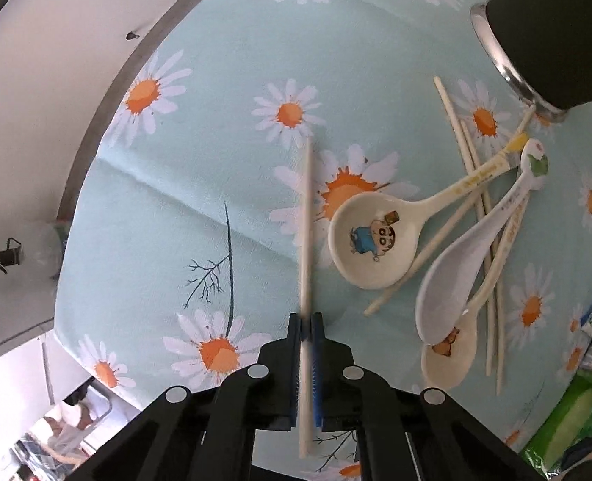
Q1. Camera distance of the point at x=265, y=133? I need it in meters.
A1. 0.119 m

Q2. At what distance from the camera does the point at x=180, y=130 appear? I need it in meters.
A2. 0.119 m

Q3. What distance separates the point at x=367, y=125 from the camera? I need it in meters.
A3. 0.118 m

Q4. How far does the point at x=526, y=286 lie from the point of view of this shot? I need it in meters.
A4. 0.122 m

